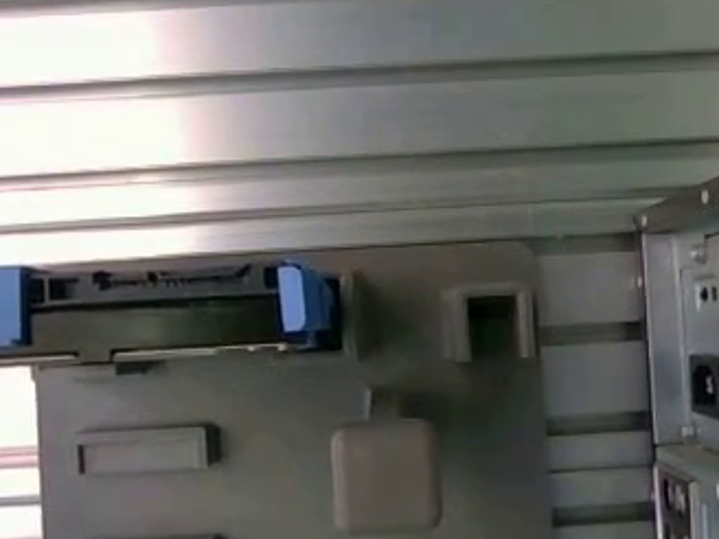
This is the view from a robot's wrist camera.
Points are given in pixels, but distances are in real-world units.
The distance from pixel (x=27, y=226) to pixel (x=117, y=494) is 0.123 m.
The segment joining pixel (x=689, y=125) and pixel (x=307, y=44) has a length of 0.174 m.
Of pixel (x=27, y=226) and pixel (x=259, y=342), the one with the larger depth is pixel (x=27, y=226).
